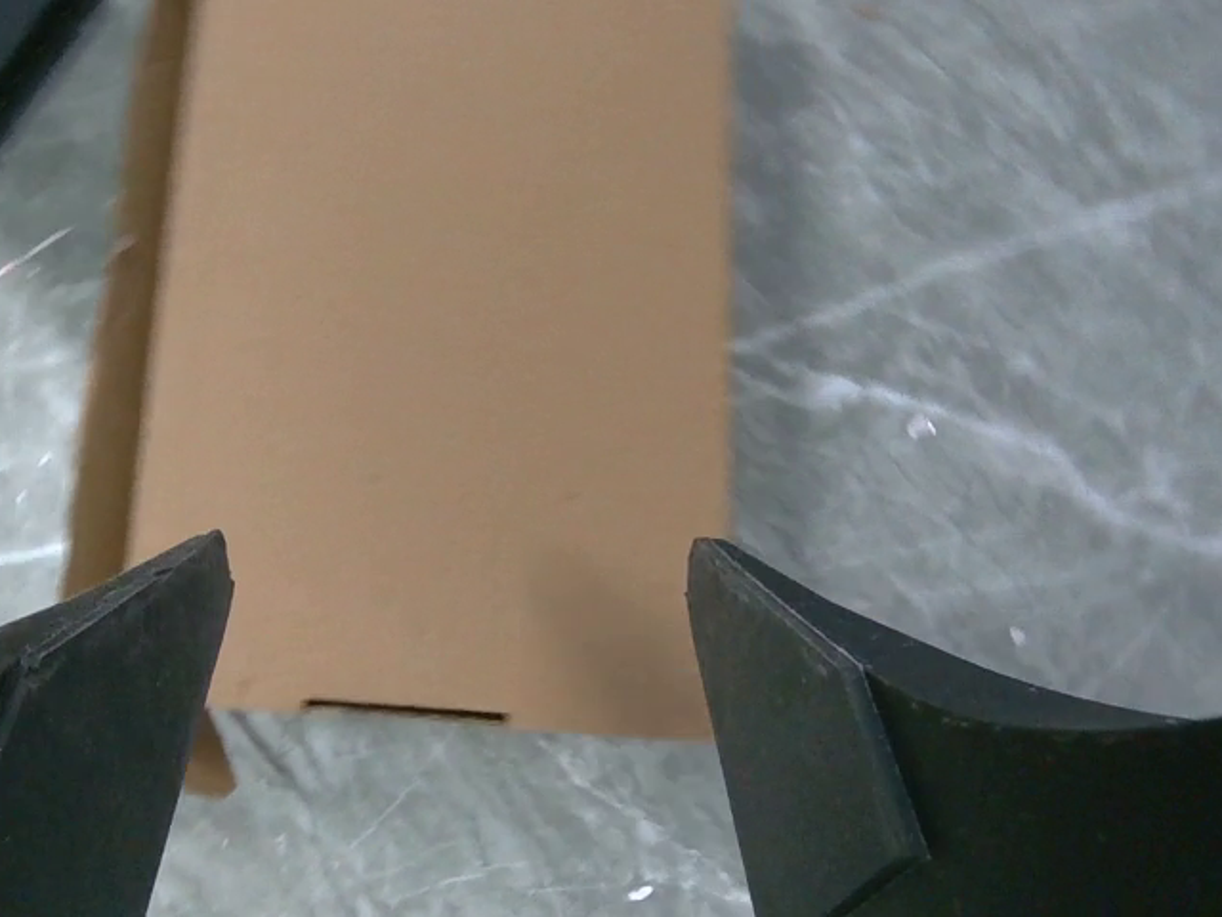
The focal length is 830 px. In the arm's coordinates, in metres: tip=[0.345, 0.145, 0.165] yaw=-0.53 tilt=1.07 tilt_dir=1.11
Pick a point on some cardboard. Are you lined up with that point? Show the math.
Cardboard: at (411, 386)
Where the gripper would land if lowered straight down: (510, 583)
Offset right in the picture ≈ -0.030 m
Offset up in the picture ≈ 0.060 m
Picture right, in the arm's axes = (cos(yaw), sin(yaw)) = (cos(-0.53), sin(-0.53)) = (0.863, -0.506)
Picture up, in the arm's axes = (-sin(yaw), cos(yaw)) = (0.506, 0.863)
Move = offset right × picture right + offset up × picture up = -0.030 × (0.863, -0.506) + 0.060 × (0.506, 0.863) = (0.004, 0.067) m
Goal = tip + move = (0.345, 0.145) + (0.004, 0.067) = (0.349, 0.212) m
Distance to move = √(0.004² + 0.067²) = 0.067 m
Lined up (within 0.02 m)? 0.067 ≥ 0.02, so no
